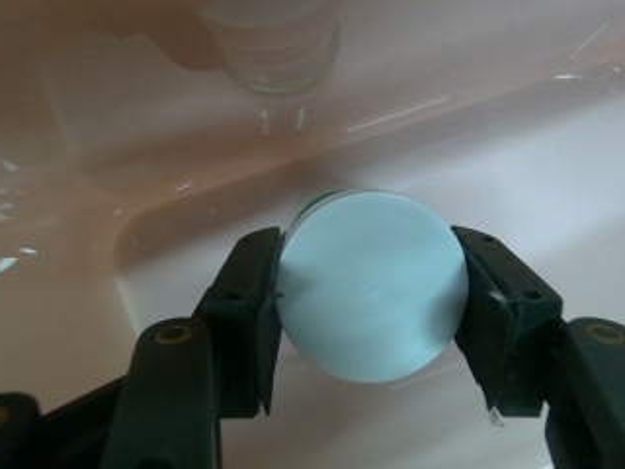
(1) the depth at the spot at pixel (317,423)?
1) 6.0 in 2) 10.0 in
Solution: 1) 6.0 in
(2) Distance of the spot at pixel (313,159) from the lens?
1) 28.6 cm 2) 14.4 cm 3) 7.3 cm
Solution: 2) 14.4 cm
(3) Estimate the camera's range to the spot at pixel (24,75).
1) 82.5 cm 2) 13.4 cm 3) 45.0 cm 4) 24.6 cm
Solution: 2) 13.4 cm
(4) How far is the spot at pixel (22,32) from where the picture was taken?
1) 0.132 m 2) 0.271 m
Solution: 1) 0.132 m
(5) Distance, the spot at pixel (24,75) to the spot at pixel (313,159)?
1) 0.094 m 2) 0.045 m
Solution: 1) 0.094 m
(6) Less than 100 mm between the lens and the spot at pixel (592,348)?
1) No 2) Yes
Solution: 2) Yes
